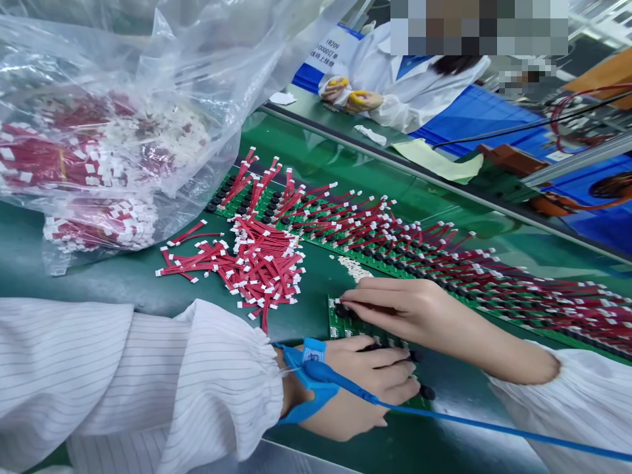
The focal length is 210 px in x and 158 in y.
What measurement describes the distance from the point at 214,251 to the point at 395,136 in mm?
998

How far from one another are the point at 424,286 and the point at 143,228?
230 millimetres

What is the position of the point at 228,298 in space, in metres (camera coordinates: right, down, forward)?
(-0.081, 0.080, 0.187)

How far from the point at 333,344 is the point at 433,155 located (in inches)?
34.34

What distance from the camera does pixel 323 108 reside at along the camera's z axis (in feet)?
2.551

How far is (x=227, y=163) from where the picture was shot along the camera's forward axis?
0.226 metres

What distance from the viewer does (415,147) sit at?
0.846 meters

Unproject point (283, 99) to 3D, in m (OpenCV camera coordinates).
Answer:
(-0.090, -0.514, 0.590)

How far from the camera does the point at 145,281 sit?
0.489ft

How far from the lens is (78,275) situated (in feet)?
0.392

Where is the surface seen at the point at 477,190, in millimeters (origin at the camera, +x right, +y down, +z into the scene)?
(414, -175, 806)

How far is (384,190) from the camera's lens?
1147mm

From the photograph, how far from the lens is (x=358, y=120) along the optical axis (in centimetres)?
84.9

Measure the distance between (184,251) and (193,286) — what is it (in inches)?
1.89

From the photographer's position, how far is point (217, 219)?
0.230 m

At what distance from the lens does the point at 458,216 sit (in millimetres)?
912
